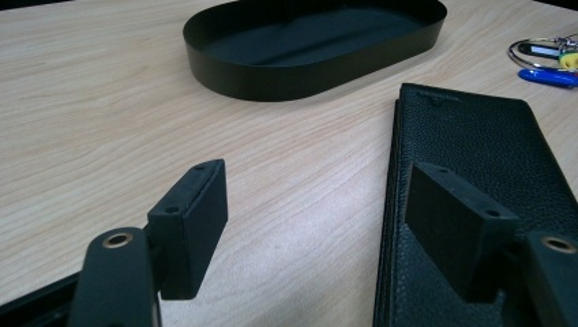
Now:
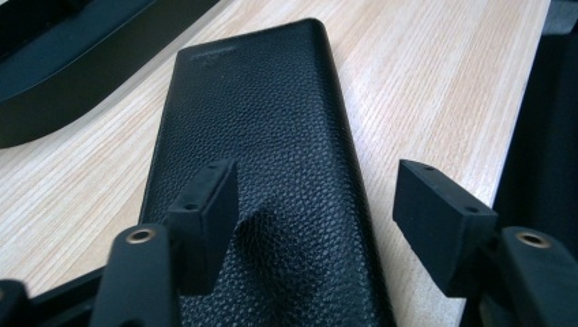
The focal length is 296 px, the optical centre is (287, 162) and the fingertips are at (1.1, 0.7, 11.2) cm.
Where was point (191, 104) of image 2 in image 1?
[423, 126]
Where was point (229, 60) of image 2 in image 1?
[454, 107]
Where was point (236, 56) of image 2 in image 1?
[459, 106]
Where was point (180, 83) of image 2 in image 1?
[409, 107]
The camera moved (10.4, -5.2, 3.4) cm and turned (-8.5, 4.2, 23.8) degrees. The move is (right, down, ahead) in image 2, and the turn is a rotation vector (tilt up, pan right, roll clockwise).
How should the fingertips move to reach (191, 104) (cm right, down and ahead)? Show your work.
Match in image 1: (423, 126)
Lens distortion: small
With the camera's turn undone = (423, 126) rotated by (8.5, -4.2, -23.8) degrees = (368, 34)
Shift in x = 368 − 191 = 177 px
Pixels from centre = 368 − 287 = 81 px
Depth = (focal length × move right − pixels from centre × move ahead) ÷ shift = (296 × 10.4 − 81 × 3.4) ÷ 177 = (3078.4 − 275.4) ÷ 177 = 2803 ÷ 177 = 15.8 cm
Right of the camera = (x − centre x) × depth ÷ focal length = (191 − 287) × 15.8 ÷ 296 = -5.1 cm
Down from the camera = (y − centre y) × depth ÷ focal length = (104 − 162) × 15.8 ÷ 296 = -3.1 cm
Offset = (right, down, depth) − fingertips = (-5.1, -3.1, 15.8) − (1.1, 0.7, 11.2) = (-6.2, -3.8, 4.6) cm
Is that point where the fingertips would close? no
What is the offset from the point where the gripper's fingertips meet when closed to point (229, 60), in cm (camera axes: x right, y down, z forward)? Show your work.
Match in image 1: (454, 107)
Lens distortion: small
With the camera's turn undone = (454, 107) rotated by (8.5, -4.2, -23.8) degrees = (390, 3)
Shift in x = 390 − 229 = 161 px
Pixels from centre = 390 − 287 = 103 px
Depth = (focal length × move right − pixels from centre × move ahead) ÷ shift = (296 × 10.4 − 103 × 3.4) ÷ 161 = (3078.4 − 350.2) ÷ 161 = 2728.2 ÷ 161 = 16.9 cm
Right of the camera = (x − centre x) × depth ÷ focal length = (229 − 287) × 16.9 ÷ 296 = -3.3 cm
Down from the camera = (y − centre y) × depth ÷ focal length = (60 − 162) × 16.9 ÷ 296 = -5.8 cm
Offset = (right, down, depth) − fingertips = (-3.3, -5.8, 16.9) − (1.1, 0.7, 11.2) = (-4.4, -6.5, 5.7) cm
Is that point where the fingertips would close? no
